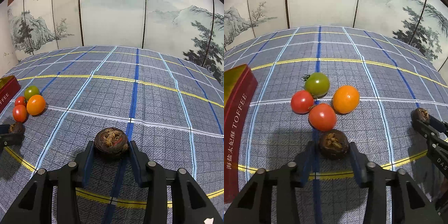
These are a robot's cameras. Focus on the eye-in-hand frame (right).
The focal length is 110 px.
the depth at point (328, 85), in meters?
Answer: Depth: 0.146 m.
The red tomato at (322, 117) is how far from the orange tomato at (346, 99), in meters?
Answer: I'd say 0.038 m.
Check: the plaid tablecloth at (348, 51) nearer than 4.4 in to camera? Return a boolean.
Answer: False
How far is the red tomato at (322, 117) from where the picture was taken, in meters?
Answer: Roughly 0.116 m from the viewpoint.
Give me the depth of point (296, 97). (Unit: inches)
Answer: 5.0 in from the camera.
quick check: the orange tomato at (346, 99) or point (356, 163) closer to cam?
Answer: Looks like point (356, 163).
